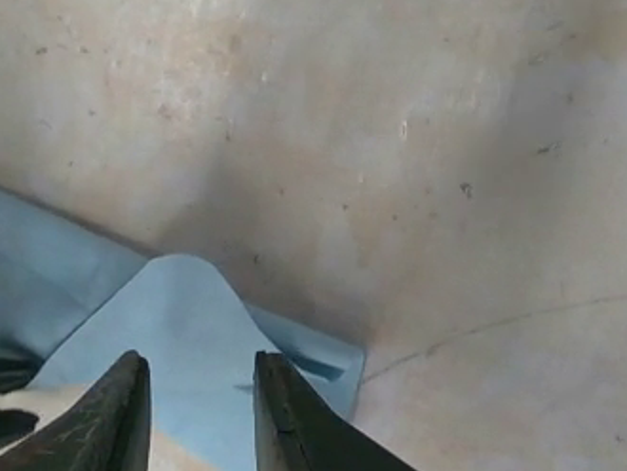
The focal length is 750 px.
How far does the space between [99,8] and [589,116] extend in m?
0.12

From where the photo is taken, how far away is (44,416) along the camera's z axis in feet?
0.74

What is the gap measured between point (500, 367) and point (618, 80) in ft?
0.21

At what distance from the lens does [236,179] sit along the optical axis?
0.602 ft

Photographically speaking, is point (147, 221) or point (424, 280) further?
point (147, 221)

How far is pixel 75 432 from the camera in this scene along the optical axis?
0.315ft

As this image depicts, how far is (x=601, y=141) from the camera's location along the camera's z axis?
0.15 meters

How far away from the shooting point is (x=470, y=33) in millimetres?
156

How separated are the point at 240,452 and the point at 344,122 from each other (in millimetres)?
94

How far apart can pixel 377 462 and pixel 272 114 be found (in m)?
0.10

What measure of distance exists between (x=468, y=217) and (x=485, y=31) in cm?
3.8

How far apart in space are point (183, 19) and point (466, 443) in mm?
121

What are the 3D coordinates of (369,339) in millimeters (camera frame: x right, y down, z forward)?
(13, 25, 179)

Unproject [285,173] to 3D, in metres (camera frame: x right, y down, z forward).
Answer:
(-0.007, -0.015, 0.178)

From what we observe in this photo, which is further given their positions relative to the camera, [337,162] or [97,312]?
[97,312]

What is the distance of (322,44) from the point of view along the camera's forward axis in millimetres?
168

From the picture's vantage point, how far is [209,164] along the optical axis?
0.18 meters

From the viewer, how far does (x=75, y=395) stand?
220 millimetres

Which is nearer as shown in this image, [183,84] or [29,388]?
[183,84]

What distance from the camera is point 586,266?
158 millimetres

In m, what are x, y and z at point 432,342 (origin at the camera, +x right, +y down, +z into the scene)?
(0.027, 0.025, 0.174)
